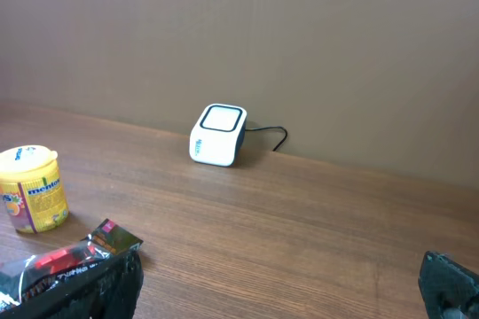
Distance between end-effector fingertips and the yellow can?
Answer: 14.2 inches
